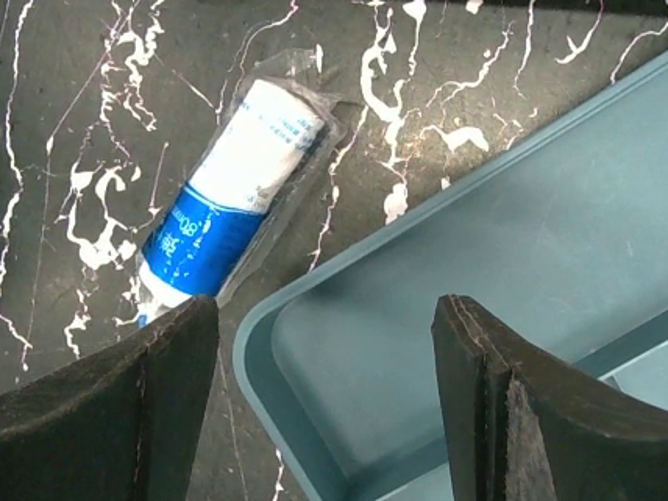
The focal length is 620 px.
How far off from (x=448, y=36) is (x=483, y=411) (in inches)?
6.25

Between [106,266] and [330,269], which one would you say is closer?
[330,269]

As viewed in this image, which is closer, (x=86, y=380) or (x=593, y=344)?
(x=86, y=380)

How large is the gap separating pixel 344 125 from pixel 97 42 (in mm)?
104

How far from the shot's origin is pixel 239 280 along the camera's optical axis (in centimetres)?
21.9

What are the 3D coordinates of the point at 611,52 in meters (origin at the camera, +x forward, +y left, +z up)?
(0.207, -0.096, 0.069)

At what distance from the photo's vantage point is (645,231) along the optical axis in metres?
0.208

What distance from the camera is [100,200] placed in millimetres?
249

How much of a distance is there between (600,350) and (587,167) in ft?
0.211

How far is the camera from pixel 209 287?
8.46 inches

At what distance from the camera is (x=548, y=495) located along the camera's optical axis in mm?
68

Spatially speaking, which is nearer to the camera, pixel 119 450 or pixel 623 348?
pixel 119 450

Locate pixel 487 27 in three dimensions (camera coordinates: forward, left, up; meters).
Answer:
(0.214, -0.055, 0.079)

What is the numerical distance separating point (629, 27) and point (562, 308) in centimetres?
10.0

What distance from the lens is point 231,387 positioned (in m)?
0.247

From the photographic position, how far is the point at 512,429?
8.1cm

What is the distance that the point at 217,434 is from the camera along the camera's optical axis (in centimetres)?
25.0
